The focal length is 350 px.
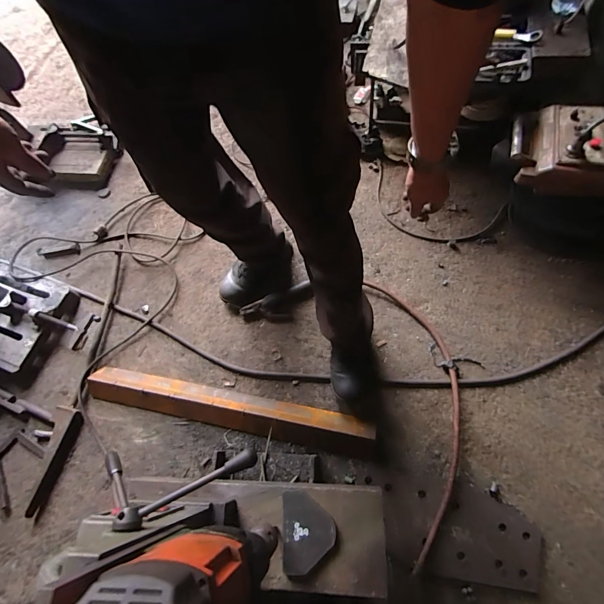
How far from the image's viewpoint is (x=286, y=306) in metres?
1.10

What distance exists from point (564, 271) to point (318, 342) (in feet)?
2.38

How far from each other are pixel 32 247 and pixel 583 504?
1778 millimetres

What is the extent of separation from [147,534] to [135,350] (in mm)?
689

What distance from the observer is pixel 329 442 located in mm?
915

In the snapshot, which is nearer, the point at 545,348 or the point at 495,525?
the point at 495,525

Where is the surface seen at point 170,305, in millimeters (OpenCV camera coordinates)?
(-426, 10, 1133)

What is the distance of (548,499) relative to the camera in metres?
0.81

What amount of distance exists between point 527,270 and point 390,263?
38.7 centimetres

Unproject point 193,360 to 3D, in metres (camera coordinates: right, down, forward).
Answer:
(-0.325, 0.175, 1.048)

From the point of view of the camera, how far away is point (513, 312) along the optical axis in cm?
98.0

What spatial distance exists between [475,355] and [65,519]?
117.3cm

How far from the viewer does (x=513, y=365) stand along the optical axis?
938 mm

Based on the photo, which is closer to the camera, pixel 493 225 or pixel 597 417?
pixel 597 417

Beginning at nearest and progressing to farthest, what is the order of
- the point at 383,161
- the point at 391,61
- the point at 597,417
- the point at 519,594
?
the point at 519,594
the point at 597,417
the point at 391,61
the point at 383,161

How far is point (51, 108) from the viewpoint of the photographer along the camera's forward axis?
1505 millimetres

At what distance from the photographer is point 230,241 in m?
0.92

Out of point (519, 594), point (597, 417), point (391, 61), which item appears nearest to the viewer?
point (519, 594)

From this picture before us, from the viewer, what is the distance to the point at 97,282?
3.945ft

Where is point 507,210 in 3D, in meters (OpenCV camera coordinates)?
(0.632, -0.283, 1.081)

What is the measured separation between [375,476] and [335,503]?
8.46 inches

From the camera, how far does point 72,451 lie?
97.8 centimetres

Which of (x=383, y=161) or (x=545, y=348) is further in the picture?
(x=383, y=161)
